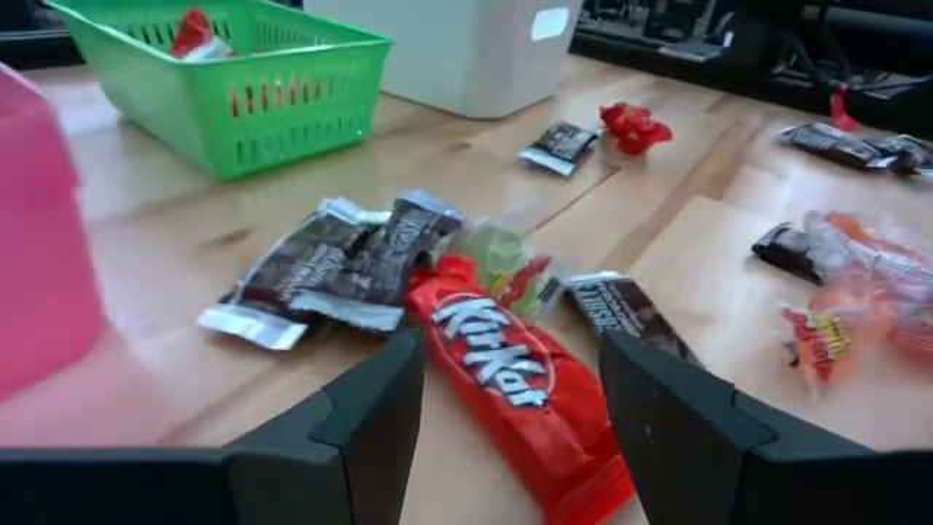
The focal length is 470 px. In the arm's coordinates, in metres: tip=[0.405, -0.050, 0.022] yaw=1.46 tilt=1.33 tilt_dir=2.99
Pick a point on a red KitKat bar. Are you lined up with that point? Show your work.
Red KitKat bar: pixel (513, 371)
Spot straight below the gripper: (500, 397)
Gap right in the picture: about 0.003 m
Gap up in the picture: about 0.007 m
Picture right, in the arm's axes = (cos(yaw), sin(yaw)) = (cos(1.46), sin(1.46)) = (0.111, 0.994)
Picture up, in the arm's axes = (-sin(yaw), cos(yaw)) = (-0.994, 0.111)
Move = gap right * picture right + gap up * picture up = 0.003 * (0.111, 0.994) + 0.007 * (-0.994, 0.111) = (-0.007, 0.004) m
Goal = tip + move = (0.405, -0.050) + (-0.007, 0.004) = (0.398, -0.046) m
Length of the move = sqrt((-0.007)^2 + 0.004^2) = 0.008 m
Lined up (within 0.02 m)? 0.008 < 0.02, so yes
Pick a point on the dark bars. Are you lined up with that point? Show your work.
Dark bars: pixel (343, 266)
Spot straight below the gripper: (500, 397)
Gap right in the picture: about -0.051 m
Gap up in the picture: about 0.052 m
Picture right, in the arm's axes = (cos(yaw), sin(yaw)) = (cos(1.46), sin(1.46)) = (0.111, 0.994)
Picture up, in the arm's axes = (-sin(yaw), cos(yaw)) = (-0.994, 0.111)
Move = gap right * picture right + gap up * picture up = -0.051 * (0.111, 0.994) + 0.052 * (-0.994, 0.111) = (-0.057, -0.045) m
Goal = tip + move = (0.405, -0.050) + (-0.057, -0.045) = (0.348, -0.095) m
Length of the move = sqrt((-0.057)^2 + (-0.045)^2) = 0.073 m
Lined up (within 0.02 m)? 0.073 >= 0.02, so no
